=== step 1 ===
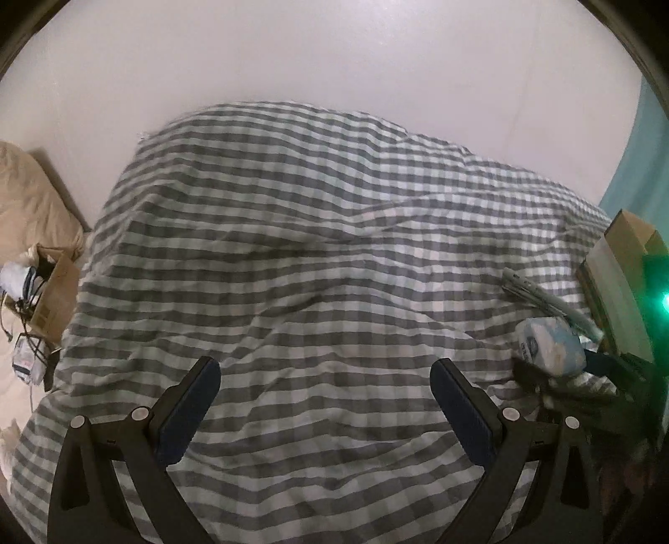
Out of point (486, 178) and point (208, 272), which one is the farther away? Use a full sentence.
When point (486, 178) and point (208, 272) are compared by camera distance, the farther is point (486, 178).
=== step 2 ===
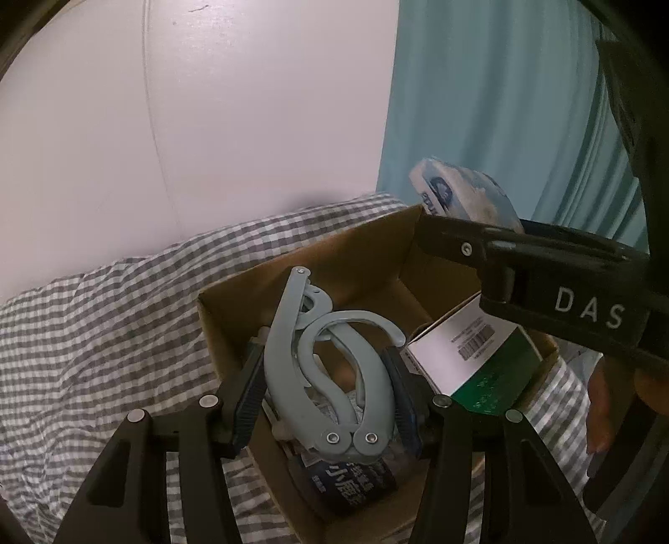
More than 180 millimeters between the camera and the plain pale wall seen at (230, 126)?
yes
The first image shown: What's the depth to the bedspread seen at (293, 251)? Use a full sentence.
As far as I can tell, the bedspread seen at (293, 251) is 206 millimeters from the camera.
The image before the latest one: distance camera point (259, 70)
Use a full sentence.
Along the camera's viewing axis, point (259, 70) is 229 millimeters out.
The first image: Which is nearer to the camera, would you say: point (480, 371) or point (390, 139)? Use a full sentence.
Comparing how far point (480, 371) and point (390, 139) are from the camera, the nearer is point (480, 371).
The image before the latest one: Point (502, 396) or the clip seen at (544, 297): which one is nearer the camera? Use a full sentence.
Of point (502, 396) and the clip seen at (544, 297), the one in front from the camera's view is point (502, 396).
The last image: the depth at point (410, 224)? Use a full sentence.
The estimated depth of point (410, 224) from the camera is 236 millimeters.
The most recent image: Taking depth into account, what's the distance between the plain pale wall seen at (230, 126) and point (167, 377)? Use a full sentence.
In the real scene, the plain pale wall seen at (230, 126) and point (167, 377) are separated by 298 millimeters, point to point.
